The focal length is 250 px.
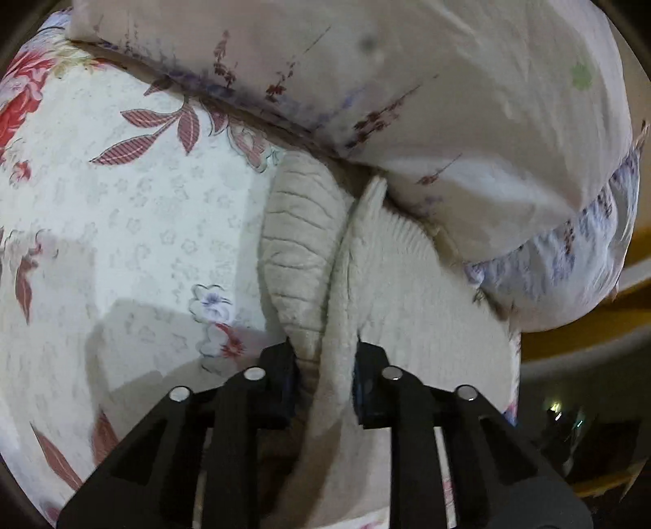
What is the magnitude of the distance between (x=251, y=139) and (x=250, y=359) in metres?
0.114

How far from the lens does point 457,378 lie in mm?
202

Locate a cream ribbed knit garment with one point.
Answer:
(415,309)

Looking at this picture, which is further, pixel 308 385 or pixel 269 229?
pixel 269 229

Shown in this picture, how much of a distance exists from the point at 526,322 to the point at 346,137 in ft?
1.499

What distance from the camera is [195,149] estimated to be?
0.098 meters

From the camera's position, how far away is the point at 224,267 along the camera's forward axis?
9.8 cm

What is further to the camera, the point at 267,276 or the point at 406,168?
the point at 406,168

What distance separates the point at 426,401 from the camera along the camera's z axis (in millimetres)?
63

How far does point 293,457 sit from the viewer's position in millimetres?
86

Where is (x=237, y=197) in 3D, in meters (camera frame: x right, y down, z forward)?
(-0.040, -0.033, 0.108)

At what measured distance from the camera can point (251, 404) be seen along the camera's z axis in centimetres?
6.6

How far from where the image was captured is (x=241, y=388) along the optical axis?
0.226 feet

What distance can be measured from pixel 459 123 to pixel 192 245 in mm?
155

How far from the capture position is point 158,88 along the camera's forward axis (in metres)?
0.091

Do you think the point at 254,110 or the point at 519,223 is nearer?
the point at 254,110

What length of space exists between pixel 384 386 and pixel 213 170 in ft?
0.376

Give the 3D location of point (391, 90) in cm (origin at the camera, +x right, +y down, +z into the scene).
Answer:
(3.6, -9.5, 10.6)
